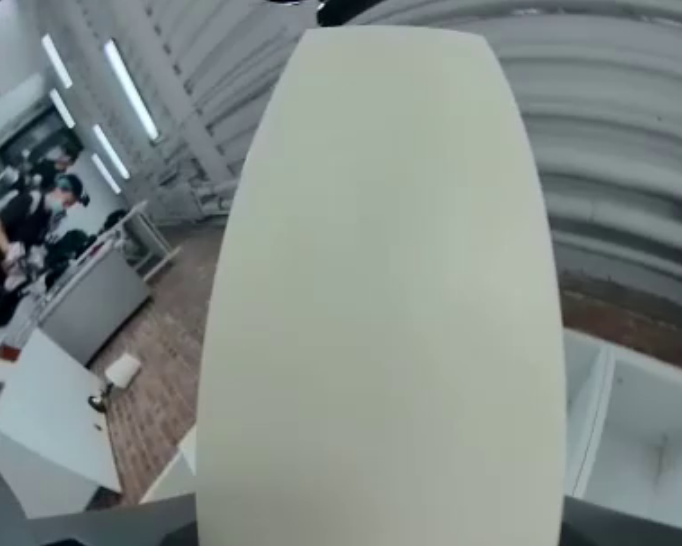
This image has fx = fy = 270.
Question: What distance is pixel (355, 287) from the camera at in cm? Round it.
Answer: That's 6 cm.

Question: How far is the board @ (387, 303) located from pixel (303, 188) in cm? Round it.
Answer: ~4 cm

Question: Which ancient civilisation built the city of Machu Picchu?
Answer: Machu Picchu was built by the Inca civilisation.

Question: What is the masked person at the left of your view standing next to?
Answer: A cluttered table

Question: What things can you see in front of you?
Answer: I can see a large pale panel, people wearing masks and caps, tables, strip lights, a wooden-looking floor and a ridged grey wall.

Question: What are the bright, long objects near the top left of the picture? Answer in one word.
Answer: Lights

Question: How far away does the board @ (387, 303) sit from the point where this was shot in cm? Round it.
Answer: It's about 6 cm away.

